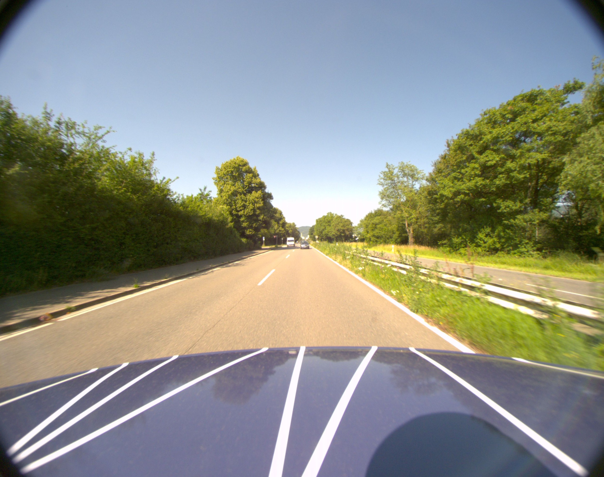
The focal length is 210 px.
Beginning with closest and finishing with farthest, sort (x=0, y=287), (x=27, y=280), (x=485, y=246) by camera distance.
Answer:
(x=0, y=287), (x=27, y=280), (x=485, y=246)

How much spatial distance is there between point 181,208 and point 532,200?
25.5 meters

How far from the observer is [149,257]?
11.7 m

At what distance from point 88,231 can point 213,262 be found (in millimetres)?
8329

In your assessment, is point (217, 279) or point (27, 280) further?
point (217, 279)

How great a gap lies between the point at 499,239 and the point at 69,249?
1056 inches

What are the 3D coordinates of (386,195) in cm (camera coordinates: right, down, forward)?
(1365, -750, 3472)

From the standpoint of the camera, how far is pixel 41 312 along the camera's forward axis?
5206 mm

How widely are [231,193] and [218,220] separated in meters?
13.8

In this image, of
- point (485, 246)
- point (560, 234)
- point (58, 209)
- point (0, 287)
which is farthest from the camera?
point (560, 234)

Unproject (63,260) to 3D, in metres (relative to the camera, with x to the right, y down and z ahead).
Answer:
(-8.43, 0.69, 7.47)

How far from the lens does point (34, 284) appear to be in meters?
6.64

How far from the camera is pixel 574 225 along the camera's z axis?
20.7 m

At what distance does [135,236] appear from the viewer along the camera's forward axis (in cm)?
1105

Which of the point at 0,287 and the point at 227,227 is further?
the point at 227,227

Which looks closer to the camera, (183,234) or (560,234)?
(183,234)

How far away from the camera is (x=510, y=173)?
16107mm

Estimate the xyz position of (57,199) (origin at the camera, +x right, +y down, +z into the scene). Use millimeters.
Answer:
(-8320, -1387, 7178)

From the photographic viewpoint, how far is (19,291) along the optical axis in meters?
6.24

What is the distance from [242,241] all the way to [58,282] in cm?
2145

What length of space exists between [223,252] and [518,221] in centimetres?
2463

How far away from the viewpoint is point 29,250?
6.49 meters

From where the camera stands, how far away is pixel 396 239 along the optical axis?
56.0m
